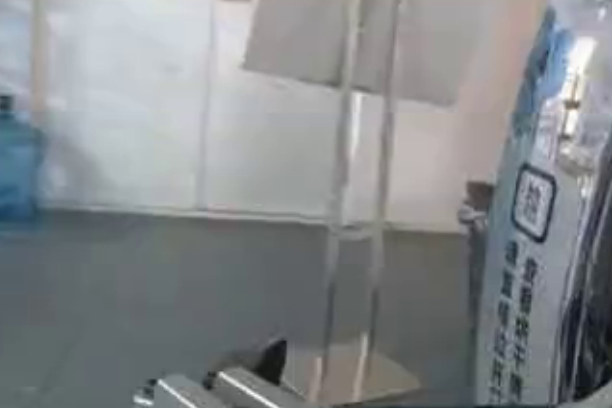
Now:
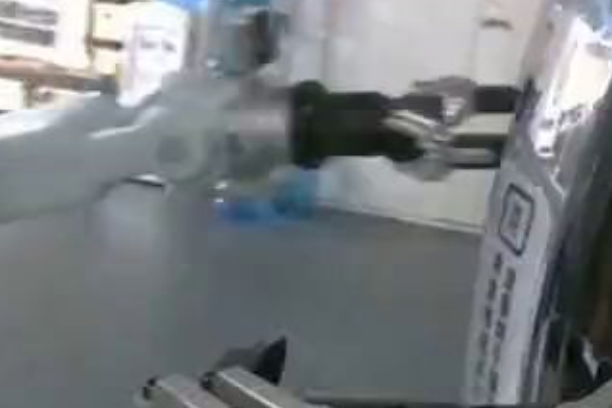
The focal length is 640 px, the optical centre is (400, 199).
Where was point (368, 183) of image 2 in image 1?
[102, 176]
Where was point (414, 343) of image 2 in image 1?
[168, 349]
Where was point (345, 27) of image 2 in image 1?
[58, 0]
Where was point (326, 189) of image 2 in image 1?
[48, 188]
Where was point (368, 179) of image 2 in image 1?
[101, 172]
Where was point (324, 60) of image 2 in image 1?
[35, 38]
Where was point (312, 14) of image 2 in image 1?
out of view
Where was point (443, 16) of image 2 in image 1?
out of view
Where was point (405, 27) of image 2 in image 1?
out of view
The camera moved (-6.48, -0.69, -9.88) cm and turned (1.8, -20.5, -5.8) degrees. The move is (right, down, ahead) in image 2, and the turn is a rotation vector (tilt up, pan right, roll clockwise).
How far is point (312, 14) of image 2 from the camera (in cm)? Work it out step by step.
Match in image 1: out of view, so can't triangulate
Depth by eye ~ 337.0 cm
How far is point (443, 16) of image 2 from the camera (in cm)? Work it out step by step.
Match in image 1: out of view, so can't triangulate
Depth by eye ~ 332.5 cm
